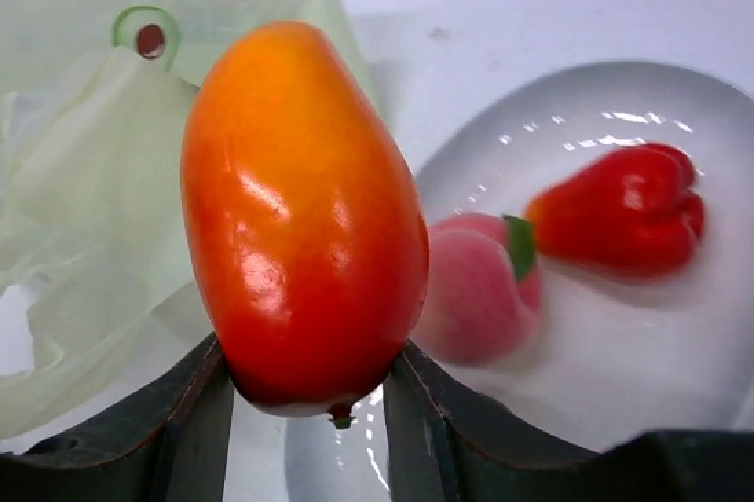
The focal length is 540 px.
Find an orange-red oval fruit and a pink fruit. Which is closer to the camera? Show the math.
Orange-red oval fruit: pixel (302, 211), depth: about 11.3 cm
Pink fruit: pixel (475, 286), depth: about 23.5 cm
Depths: 11.3 < 23.5
Closer: orange-red oval fruit
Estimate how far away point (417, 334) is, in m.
0.252
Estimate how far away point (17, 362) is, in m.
0.445
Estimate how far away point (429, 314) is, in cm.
24.3
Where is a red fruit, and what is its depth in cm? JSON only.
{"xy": [617, 208], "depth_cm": 23.2}
